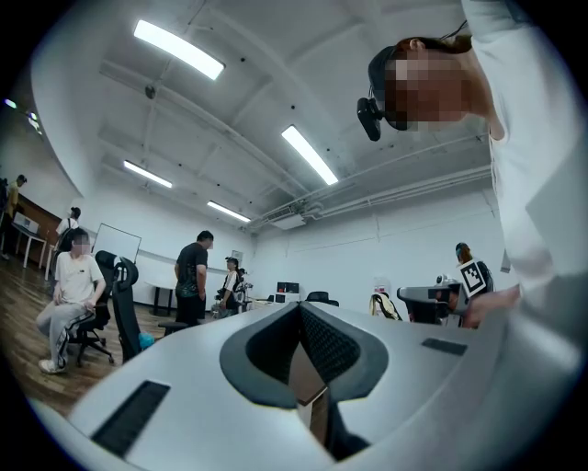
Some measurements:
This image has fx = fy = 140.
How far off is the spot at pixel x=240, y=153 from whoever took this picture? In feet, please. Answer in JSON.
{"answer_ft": 7.7}
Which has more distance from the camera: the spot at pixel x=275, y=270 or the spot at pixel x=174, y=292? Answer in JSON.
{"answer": "spot at pixel x=275, y=270"}
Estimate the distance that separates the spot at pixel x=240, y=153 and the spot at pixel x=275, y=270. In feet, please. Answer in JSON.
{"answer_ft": 11.2}
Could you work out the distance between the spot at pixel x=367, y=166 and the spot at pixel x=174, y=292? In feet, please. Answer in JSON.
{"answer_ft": 19.0}
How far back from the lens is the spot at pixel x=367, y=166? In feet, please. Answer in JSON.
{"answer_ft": 9.5}
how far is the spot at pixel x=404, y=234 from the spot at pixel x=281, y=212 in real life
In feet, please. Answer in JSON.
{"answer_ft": 9.5}
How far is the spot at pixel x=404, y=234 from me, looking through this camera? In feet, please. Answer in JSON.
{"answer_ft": 7.7}
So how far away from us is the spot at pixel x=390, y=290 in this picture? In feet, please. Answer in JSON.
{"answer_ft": 7.2}
